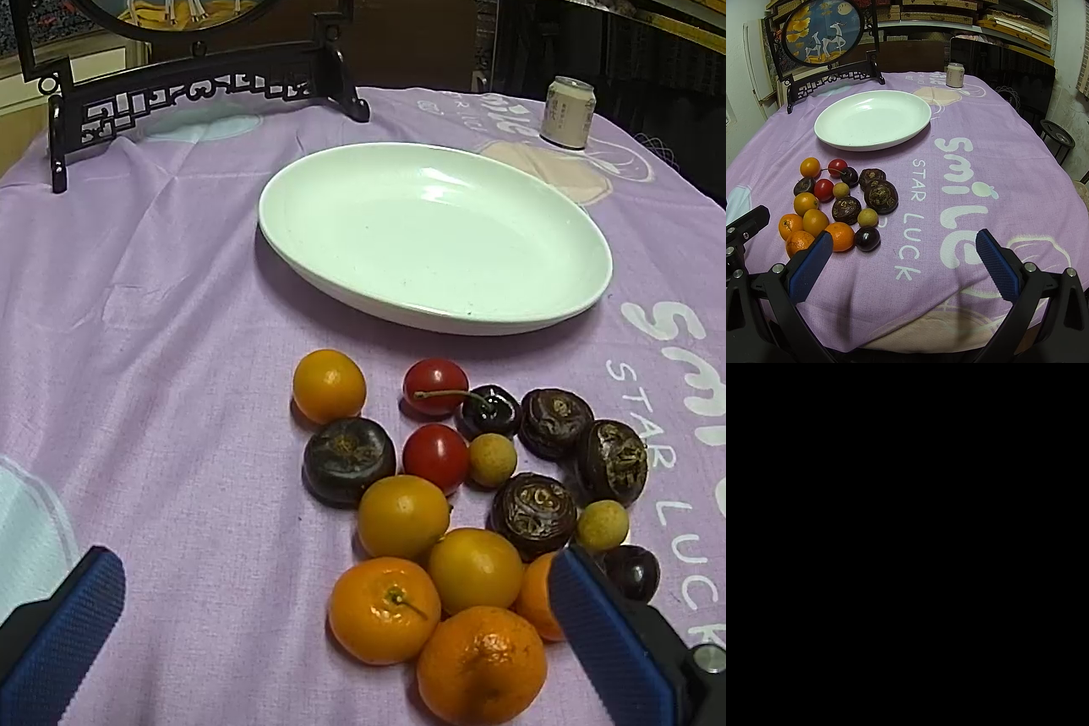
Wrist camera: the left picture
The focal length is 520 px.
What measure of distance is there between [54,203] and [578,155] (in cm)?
61.0

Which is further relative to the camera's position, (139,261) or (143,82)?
(143,82)

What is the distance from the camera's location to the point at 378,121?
1.989 feet

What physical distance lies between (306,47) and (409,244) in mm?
393

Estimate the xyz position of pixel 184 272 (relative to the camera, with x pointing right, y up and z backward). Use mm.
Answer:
(-121, 63, -336)

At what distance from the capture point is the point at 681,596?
0.19m

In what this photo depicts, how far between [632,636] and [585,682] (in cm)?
13.3

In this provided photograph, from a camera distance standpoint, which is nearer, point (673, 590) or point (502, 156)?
point (673, 590)

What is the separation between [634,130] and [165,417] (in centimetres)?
144.7

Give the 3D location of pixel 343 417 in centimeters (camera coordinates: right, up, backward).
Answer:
(-0.9, -2.5, -23.6)

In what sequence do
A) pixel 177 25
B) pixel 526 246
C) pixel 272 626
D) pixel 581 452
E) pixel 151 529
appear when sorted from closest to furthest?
pixel 272 626
pixel 151 529
pixel 581 452
pixel 526 246
pixel 177 25

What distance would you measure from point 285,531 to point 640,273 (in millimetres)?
351

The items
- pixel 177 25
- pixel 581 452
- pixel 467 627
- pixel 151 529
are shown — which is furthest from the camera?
pixel 177 25

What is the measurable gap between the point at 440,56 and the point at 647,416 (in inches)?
47.02

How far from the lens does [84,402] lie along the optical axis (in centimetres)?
24.2

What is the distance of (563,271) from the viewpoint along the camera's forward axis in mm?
363

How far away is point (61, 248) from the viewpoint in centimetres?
36.9

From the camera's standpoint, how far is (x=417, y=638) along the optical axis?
15.7cm

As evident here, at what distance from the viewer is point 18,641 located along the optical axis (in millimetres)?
62

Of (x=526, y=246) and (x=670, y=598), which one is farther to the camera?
(x=526, y=246)

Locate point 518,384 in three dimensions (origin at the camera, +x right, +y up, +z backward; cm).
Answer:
(8.8, -1.1, -28.8)

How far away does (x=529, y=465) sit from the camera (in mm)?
245

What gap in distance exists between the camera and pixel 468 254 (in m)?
0.37
